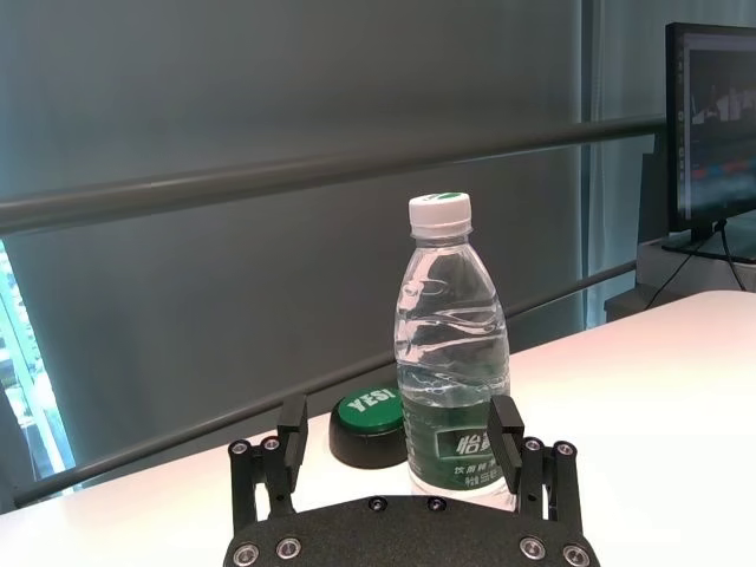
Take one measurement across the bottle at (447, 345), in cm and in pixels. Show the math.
Real span ~ 6.1 cm
Endpoints: (395, 347), (508, 343)
Span in pixels = sqrt((508 - 395)**2 + (347 - 343)**2) = 113 px
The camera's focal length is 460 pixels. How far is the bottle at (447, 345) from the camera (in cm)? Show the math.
Depth = focal length * real span / span in pixels = 460 * 6.1 / 113 = 24.8 cm
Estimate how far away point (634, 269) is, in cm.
116.8
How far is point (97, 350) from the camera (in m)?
0.777
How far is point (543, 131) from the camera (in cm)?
89.7
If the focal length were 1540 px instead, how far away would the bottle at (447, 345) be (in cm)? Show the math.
Depth = focal length * real span / span in pixels = 1540 * 6.1 / 113 = 83.1 cm
